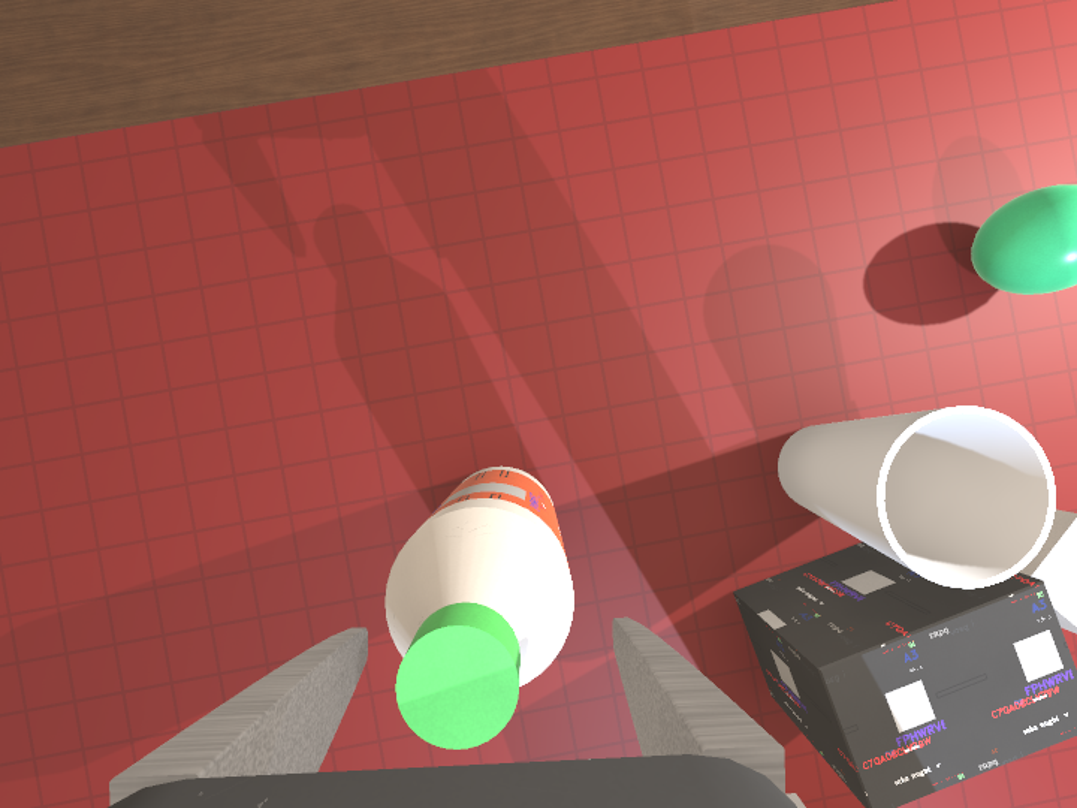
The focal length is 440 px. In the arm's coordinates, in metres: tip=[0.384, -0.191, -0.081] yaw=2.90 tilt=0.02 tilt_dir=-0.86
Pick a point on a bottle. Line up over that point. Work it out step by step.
Bottle: at (479, 579)
Spot straight below the gripper: (491, 637)
Error right in the picture ~ -0.004 m
Error up in the picture ~ 0.012 m
Picture right, in the arm's axes = (cos(yaw), sin(yaw)) = (cos(2.90), sin(2.90)) = (-0.971, 0.239)
Picture up, in the arm's axes = (-sin(yaw), cos(yaw)) = (-0.239, -0.971)
Move = error right * picture right + error up * picture up = -0.004 * (-0.971, 0.239) + 0.012 * (-0.239, -0.971) = (0.001, -0.013) m
New position = tip + move = (0.384, -0.191) + (0.001, -0.013) = (0.385, -0.204) m
Length of the move = sqrt(0.001**2 + (-0.013)**2) = 0.013 m
Lined up already (within 0.02 m)? 0.013 < 0.02, so yes
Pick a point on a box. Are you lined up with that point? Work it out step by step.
Box: at (911, 671)
Spot straight below the gripper: (491, 637)
Error right in the picture ~ 0.171 m
Error up in the picture ~ -0.053 m
Picture right, in the arm's axes = (cos(yaw), sin(yaw)) = (cos(2.90), sin(2.90)) = (-0.971, 0.239)
Picture up, in the arm's axes = (-sin(yaw), cos(yaw)) = (-0.239, -0.971)
Move = error right * picture right + error up * picture up = 0.171 * (-0.971, 0.239) + (-0.053) * (-0.239, -0.971) = (-0.153, 0.092) m
New position = tip + move = (0.384, -0.191) + (-0.153, 0.092) = (0.231, -0.099) m
Length of the move = sqrt((-0.153)**2 + 0.092**2) = 0.179 m
Lined up (within 0.02 m)? 0.179 >= 0.02, so no
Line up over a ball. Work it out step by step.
Ball: at (1031, 243)
Spot straight below the gripper: (491, 637)
Error right in the picture ~ 0.273 m
Error up in the picture ~ 0.141 m
Picture right, in the arm's axes = (cos(yaw), sin(yaw)) = (cos(2.90), sin(2.90)) = (-0.971, 0.239)
Picture up, in the arm's axes = (-sin(yaw), cos(yaw)) = (-0.239, -0.971)
Move = error right * picture right + error up * picture up = 0.273 * (-0.971, 0.239) + 0.141 * (-0.239, -0.971) = (-0.299, -0.072) m
New position = tip + move = (0.384, -0.191) + (-0.299, -0.072) = (0.085, -0.263) m
Length of the move = sqrt((-0.299)**2 + (-0.072)**2) = 0.308 m
Lined up already (within 0.02 m)? 0.308 >= 0.02, so no
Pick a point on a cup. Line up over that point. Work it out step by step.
Cup: at (937, 490)
Spot straight below the gripper: (491, 637)
Error right in the picture ~ 0.215 m
Error up in the picture ~ 0.017 m
Picture right, in the arm's axes = (cos(yaw), sin(yaw)) = (cos(2.90), sin(2.90)) = (-0.971, 0.239)
Picture up, in the arm's axes = (-sin(yaw), cos(yaw)) = (-0.239, -0.971)
Move = error right * picture right + error up * picture up = 0.215 * (-0.971, 0.239) + 0.017 * (-0.239, -0.971) = (-0.213, 0.035) m
New position = tip + move = (0.384, -0.191) + (-0.213, 0.035) = (0.171, -0.156) m
Length of the move = sqrt((-0.213)**2 + 0.035**2) = 0.216 m
Lined up already (within 0.02 m)? 0.216 >= 0.02, so no
